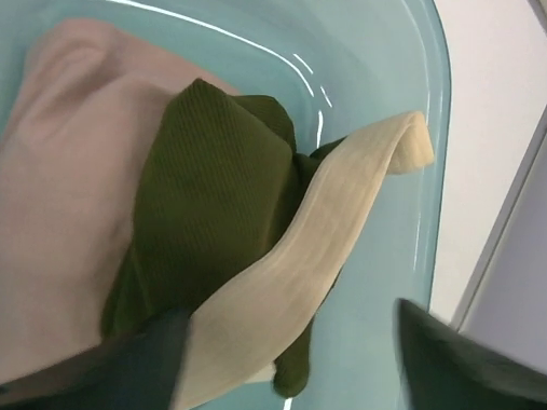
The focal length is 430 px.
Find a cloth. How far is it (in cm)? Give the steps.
Position in the image: (226, 179)
Opposite edges: (142, 175), (332, 281)
Apparent size = sqrt((332 - 142)^2 + (281 - 175)^2) = 218 px
Real size ≈ 9.2 cm
Depth = focal length * real size / apparent size = 430 * 9.2 / 218 = 18.1 cm
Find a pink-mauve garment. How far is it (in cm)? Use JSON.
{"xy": [99, 85], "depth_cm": 18.9}
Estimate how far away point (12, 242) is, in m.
0.179
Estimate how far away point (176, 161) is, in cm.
16.9
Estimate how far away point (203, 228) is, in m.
0.168
